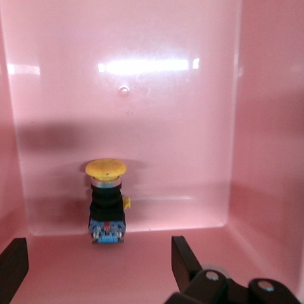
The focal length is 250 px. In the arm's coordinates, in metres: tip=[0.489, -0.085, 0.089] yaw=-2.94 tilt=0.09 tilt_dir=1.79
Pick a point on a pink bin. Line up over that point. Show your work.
Pink bin: at (121, 69)
Where the gripper would land: (103, 200)
Offset right in the image: about 0.019 m
Offset up in the image: about 0.122 m
Image right, in the arm's axes = (cos(yaw), sin(yaw)) = (cos(-2.94), sin(-2.94)) = (-0.980, -0.200)
Image up, in the arm's axes = (-sin(yaw), cos(yaw)) = (0.200, -0.980)
Move = offset right * image right + offset up * image up = 0.019 * (-0.980, -0.200) + 0.122 * (0.200, -0.980) = (0.006, -0.123) m
Goal = tip + move = (0.489, -0.085) + (0.006, -0.123) = (0.495, -0.208) m
Length of the move = sqrt(0.006^2 + (-0.123)^2) = 0.123 m
Lined up already (within 0.02 m)? 0.123 >= 0.02, so no
